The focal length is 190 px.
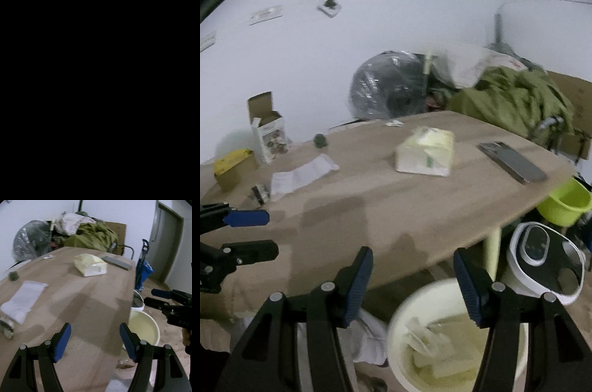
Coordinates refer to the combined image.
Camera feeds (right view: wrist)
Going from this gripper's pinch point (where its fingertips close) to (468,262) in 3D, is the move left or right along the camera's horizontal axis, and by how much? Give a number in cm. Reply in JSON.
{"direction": "right", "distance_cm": 2.8}

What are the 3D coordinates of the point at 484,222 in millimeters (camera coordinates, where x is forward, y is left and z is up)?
(214, -112, -33)

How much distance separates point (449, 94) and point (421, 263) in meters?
0.847

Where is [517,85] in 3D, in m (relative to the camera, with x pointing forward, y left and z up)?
(0.582, -0.529, 0.507)

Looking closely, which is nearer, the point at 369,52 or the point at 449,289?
the point at 449,289

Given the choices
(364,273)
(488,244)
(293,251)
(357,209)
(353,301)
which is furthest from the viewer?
(488,244)

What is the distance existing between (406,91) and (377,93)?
14.4cm

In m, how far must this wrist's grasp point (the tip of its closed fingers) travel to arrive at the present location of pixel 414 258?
0.067

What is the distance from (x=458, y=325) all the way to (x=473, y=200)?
0.869 feet

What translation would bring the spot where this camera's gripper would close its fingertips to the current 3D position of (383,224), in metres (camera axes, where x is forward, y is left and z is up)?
(0.106, 0.029, 0.004)

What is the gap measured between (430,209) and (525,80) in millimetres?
806

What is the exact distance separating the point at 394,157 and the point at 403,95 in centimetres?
48.4

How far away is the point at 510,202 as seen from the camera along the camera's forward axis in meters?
0.234

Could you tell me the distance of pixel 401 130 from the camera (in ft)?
1.787

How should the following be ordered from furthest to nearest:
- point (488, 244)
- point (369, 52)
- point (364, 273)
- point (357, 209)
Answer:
point (369, 52)
point (488, 244)
point (357, 209)
point (364, 273)

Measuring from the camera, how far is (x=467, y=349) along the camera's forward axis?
252mm

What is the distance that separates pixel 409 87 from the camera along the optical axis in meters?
0.700

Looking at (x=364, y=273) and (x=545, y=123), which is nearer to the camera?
(x=364, y=273)

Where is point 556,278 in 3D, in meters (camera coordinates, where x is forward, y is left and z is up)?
(0.434, -0.588, -0.304)

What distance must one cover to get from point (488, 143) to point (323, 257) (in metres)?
0.405

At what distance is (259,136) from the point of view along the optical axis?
0.411m

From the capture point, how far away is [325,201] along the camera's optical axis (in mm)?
288

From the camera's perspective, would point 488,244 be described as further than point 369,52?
No

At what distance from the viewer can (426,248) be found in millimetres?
196

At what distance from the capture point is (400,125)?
58.7 cm

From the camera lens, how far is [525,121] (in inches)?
20.03

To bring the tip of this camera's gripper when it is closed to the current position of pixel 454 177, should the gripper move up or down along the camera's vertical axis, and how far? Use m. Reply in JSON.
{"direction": "up", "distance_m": 0.072}
